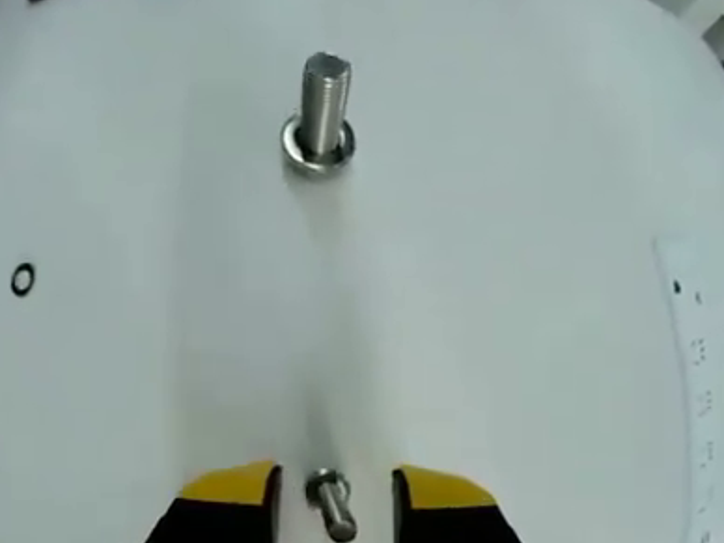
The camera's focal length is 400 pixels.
(1) Find the depth of the spot at pixel <389, 292>.
Solution: 18.7cm.
(2) camera to the spot at pixel <473, 187> distance pls
Solution: 21.5cm.
(3) what depth is the spot at pixel <540, 525> at
Solution: 16.5cm.
(4) the depth at the spot at pixel <560, 512>?
Solution: 16.8cm.
(5) From the camera, how far is the spot at pixel <409, 295>?
Solution: 18.9cm.
(6) am i right that the spot at pixel <612, 77> is further from camera than the spot at pixel <97, 254>
Solution: Yes.
(7) Could you work out the distance between the spot at pixel <389, 292> and the spot at pixel <540, 525>?
Solution: 15.2cm.
